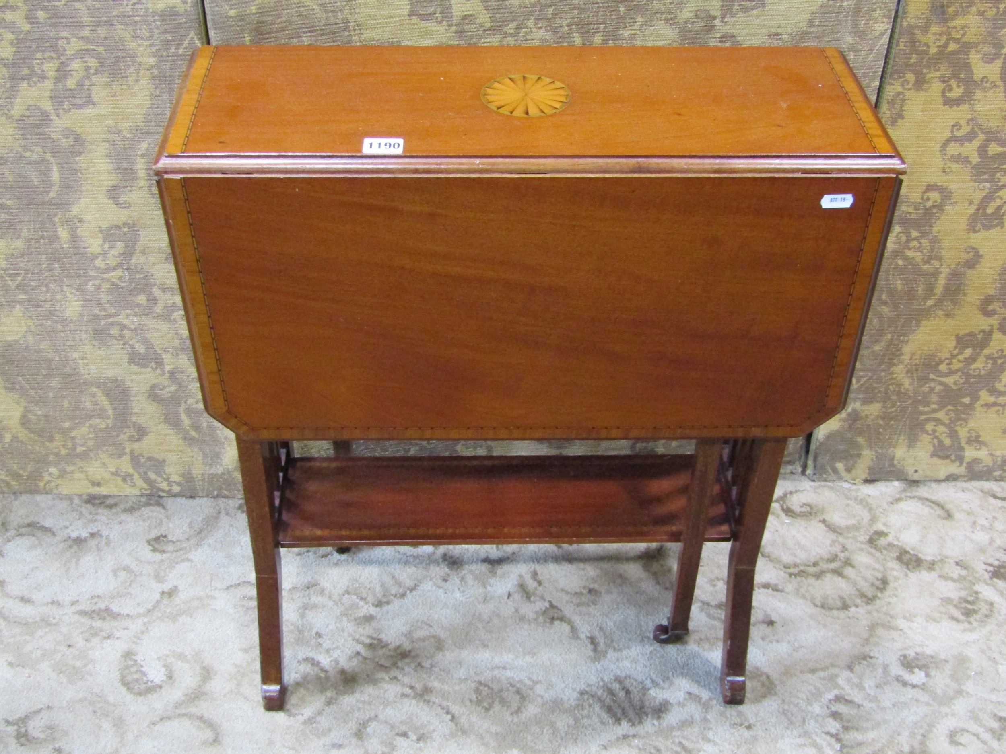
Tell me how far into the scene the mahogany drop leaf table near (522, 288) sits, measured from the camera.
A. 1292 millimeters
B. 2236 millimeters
A
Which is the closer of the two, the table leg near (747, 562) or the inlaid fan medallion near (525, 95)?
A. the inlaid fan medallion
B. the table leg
A
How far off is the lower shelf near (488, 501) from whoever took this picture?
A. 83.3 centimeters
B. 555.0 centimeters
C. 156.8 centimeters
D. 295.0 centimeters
C
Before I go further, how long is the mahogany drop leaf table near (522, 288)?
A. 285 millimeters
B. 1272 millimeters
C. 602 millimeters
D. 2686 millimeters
C
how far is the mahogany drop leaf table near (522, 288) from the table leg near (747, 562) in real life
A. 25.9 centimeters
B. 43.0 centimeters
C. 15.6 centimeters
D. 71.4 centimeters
B
